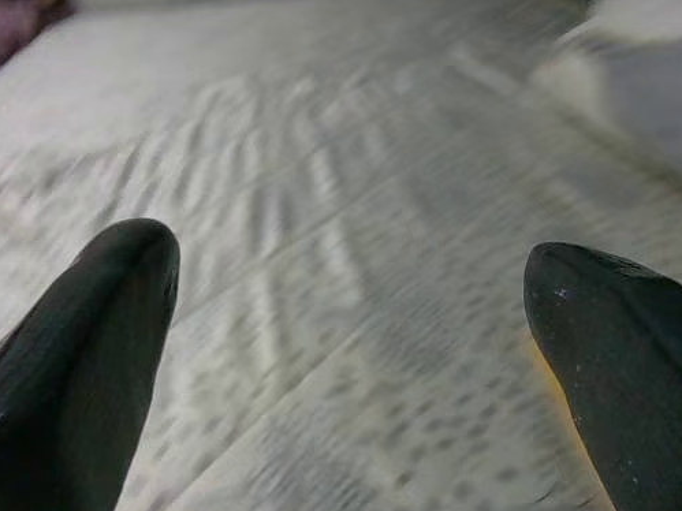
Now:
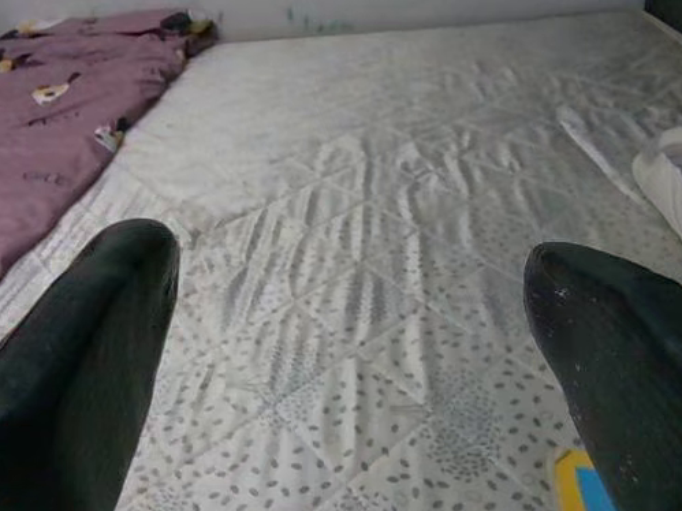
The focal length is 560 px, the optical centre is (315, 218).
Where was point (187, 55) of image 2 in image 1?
[40, 21]
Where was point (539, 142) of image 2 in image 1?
[432, 75]
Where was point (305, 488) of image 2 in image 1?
[215, 419]
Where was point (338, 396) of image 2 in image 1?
[252, 308]
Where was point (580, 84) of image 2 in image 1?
[465, 28]
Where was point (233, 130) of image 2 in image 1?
[95, 82]
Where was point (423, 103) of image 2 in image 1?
[310, 49]
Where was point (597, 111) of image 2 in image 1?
[487, 46]
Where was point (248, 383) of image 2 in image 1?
hidden
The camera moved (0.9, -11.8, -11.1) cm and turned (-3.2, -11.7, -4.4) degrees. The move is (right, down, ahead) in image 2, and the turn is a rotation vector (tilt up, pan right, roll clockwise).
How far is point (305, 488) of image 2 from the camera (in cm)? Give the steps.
Same point in image 1: (215, 419)
Lens distortion: small
Without the rotation = (215, 419) rotated by (3.2, 11.7, 4.4) degrees = (318, 378)
Shift in y = 378 - 488 = -110 px
Pixels from centre = 378 - 218 = 160 px
Depth = (focal length * move down - pixels from centre * move ahead) / shift = (560 * (-11.8) - 160 * (-11.1)) / (-110) = (-6608 - (-1776)) / (-110) = -4832 / (-110) = 43.9 cm
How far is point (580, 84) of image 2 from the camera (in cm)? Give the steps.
Same point in image 1: (465, 28)
Lens distortion: small
Without the rotation = (465, 28) rotated by (3.2, 11.7, 4.4) degrees = (619, -7)
Shift in y = -7 - 84 = -91 px
Pixels from centre = -7 - 218 = -225 px
Depth = (focal length * move down - pixels from centre * move ahead) / shift = (560 * (-11.8) - (-225) * (-11.1)) / (-91) = (-6608 - 2497.5) / (-91) = -9105.5 / (-91) = 100.1 cm
